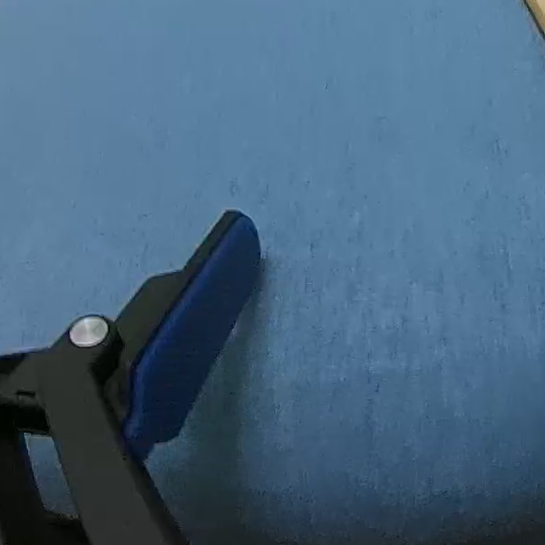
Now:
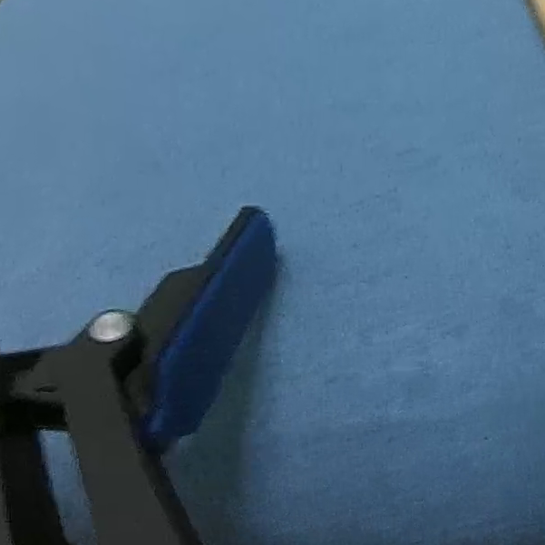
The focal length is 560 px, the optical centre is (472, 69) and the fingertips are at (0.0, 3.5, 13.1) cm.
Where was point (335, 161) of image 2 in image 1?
[320, 147]
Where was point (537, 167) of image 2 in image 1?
[525, 143]
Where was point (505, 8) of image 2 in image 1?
out of view
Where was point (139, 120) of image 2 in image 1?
[126, 111]
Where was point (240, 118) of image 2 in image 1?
[226, 108]
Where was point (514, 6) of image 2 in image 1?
out of view
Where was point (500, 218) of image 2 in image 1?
[489, 195]
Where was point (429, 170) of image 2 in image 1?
[417, 153]
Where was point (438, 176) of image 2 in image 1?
[426, 158]
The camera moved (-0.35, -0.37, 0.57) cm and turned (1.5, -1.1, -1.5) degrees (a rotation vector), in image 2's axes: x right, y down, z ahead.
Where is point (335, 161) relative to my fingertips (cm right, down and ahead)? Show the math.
Match in image 1: (320, 147)
Lens distortion: small
With the camera's turn undone = (320, 147) rotated by (-1.5, 1.1, 1.5) degrees = (329, 158)
Shift in x = 329 - 335 = -6 px, too small to triangulate
Depth ~ 14.3 cm
Right of the camera = (x - centre x) * depth / focal length = (335 - 472) * 14.3 / 560 = -3.5 cm
Down from the camera = (y - centre y) * depth / focal length = (161 - 69) * 14.3 / 560 = 2.3 cm
From the fingertips = (right, down, depth) - fingertips = (-3.5, 2.3, 14.3) - (0.0, 3.5, 13.1) = (-3.5, -1.2, 1.2) cm
Is that point where the fingertips would close? no
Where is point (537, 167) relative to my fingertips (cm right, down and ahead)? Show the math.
Match in image 1: (525, 143)
Lens distortion: small
With the camera's turn undone = (525, 143) rotated by (-1.5, 1.1, 1.5) degrees = (534, 160)
Shift in y = 160 - 167 = -7 px, too small to triangulate
Depth ~ 13.9 cm
Right of the camera = (x - centre x) * depth / focal length = (537 - 472) * 13.9 / 560 = 1.6 cm
Down from the camera = (y - centre y) * depth / focal length = (167 - 69) * 13.9 / 560 = 2.4 cm
From the fingertips = (right, down, depth) - fingertips = (1.6, 2.4, 13.9) - (0.0, 3.5, 13.1) = (1.6, -1.1, 0.8) cm
Is that point where the fingertips would close? maybe
